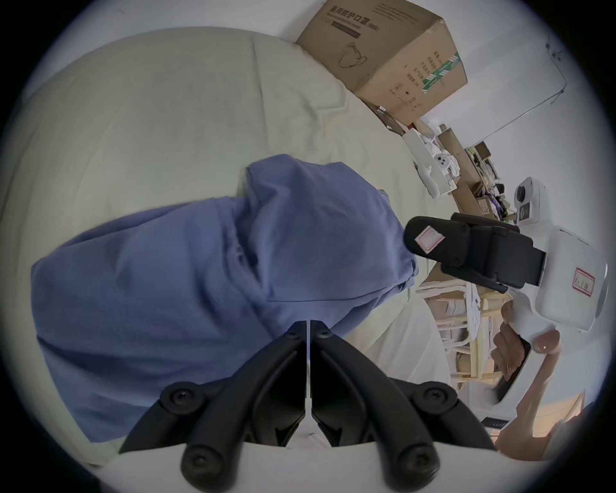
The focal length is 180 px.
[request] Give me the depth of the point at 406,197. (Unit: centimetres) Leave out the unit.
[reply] 36.3
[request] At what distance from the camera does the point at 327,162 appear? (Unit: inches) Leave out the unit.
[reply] 9.7
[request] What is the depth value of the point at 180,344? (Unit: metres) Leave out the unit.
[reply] 0.099
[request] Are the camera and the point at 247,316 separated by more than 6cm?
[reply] Yes
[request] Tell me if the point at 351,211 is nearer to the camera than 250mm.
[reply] Yes
